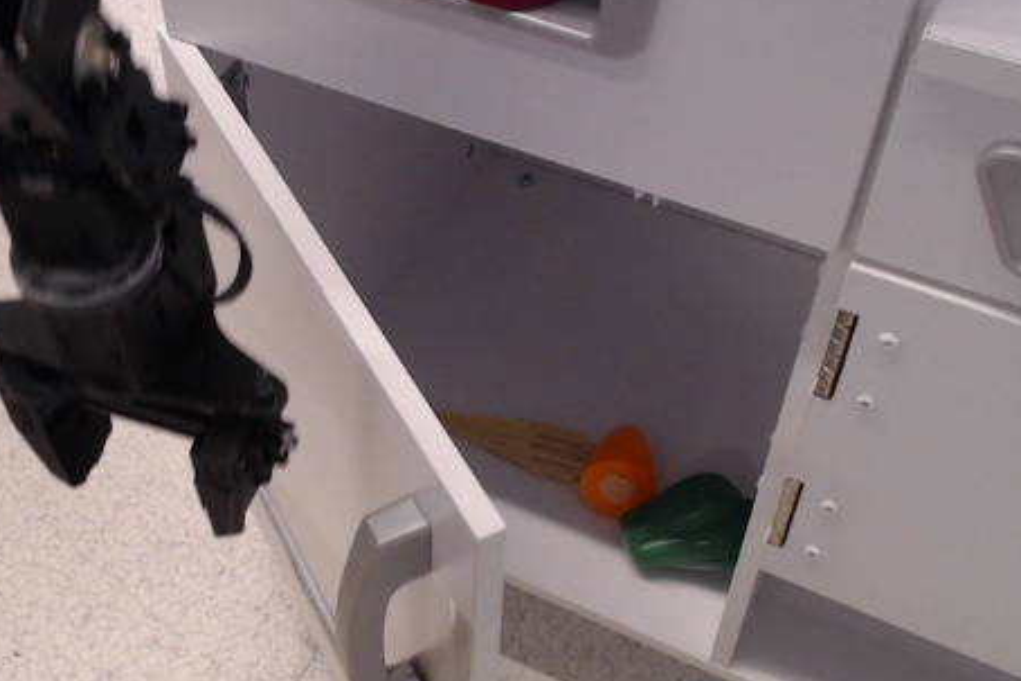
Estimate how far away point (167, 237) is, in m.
0.371
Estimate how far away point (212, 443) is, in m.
0.387
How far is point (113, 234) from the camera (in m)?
0.339
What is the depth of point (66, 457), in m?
0.433
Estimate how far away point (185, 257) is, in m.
0.384
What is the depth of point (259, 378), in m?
0.383
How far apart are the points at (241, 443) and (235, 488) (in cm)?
1.7
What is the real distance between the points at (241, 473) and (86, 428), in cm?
7.2
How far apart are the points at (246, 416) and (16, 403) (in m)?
0.074
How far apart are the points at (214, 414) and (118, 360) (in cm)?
3.3
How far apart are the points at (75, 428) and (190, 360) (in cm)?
6.6
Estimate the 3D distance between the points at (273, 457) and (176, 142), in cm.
9.8
